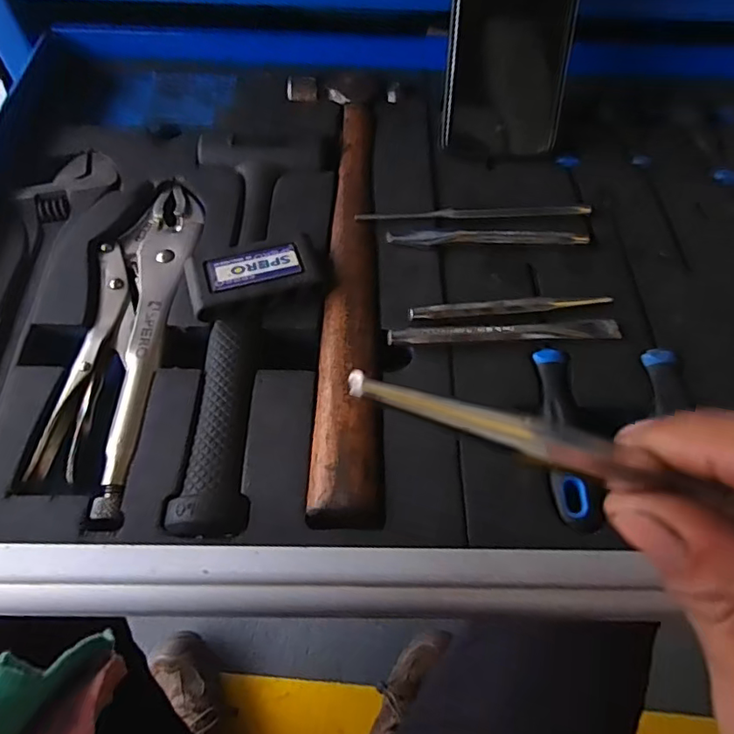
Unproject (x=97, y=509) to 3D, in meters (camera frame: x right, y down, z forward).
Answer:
(-0.124, 0.065, 0.249)

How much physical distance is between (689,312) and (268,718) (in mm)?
758

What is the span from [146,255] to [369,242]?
0.454 ft

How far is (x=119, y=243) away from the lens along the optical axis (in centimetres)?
33.4

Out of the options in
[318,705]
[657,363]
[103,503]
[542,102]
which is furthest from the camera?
[318,705]

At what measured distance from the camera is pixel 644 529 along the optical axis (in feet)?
0.417

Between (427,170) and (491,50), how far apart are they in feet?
0.275

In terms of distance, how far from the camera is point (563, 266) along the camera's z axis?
12.91 inches

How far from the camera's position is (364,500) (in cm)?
24.9

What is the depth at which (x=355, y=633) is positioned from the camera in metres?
0.815

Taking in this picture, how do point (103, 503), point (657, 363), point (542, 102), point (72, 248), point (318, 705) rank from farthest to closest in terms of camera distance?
1. point (318, 705)
2. point (542, 102)
3. point (72, 248)
4. point (657, 363)
5. point (103, 503)

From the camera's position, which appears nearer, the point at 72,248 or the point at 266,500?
the point at 266,500

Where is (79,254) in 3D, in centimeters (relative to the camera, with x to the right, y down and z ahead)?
(-17.4, -6.8, 32.2)

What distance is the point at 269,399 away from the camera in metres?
0.279

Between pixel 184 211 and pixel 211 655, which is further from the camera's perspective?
pixel 211 655

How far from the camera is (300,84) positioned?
0.405 meters

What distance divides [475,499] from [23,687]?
0.191 meters

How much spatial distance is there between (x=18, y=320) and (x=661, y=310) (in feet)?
1.208

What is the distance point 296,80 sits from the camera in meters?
0.405

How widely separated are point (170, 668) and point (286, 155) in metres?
0.691

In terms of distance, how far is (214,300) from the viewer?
0.288 metres

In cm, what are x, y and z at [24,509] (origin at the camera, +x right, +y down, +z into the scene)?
(-15.6, 6.5, 24.6)

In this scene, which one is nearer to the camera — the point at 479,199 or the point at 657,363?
the point at 657,363
